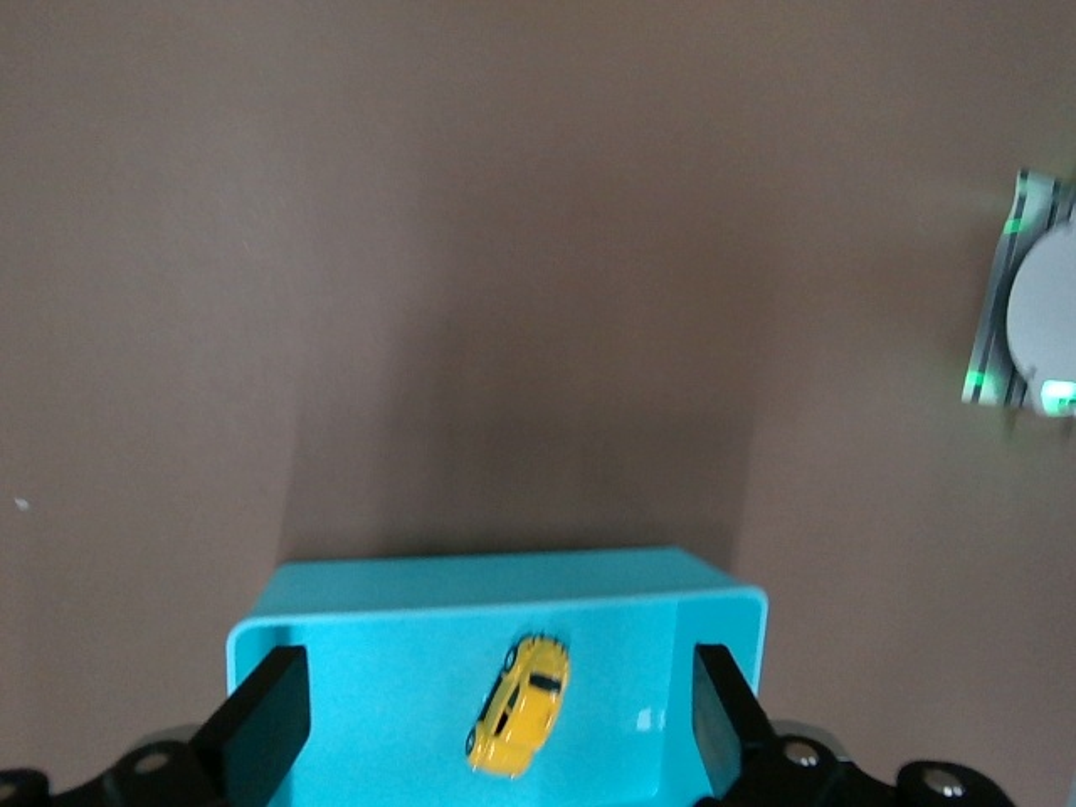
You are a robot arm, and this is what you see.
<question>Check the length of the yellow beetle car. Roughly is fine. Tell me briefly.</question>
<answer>Around 0.10 m, longest side.</answer>
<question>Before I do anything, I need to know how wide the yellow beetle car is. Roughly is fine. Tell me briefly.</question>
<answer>I'd say 0.05 m.</answer>
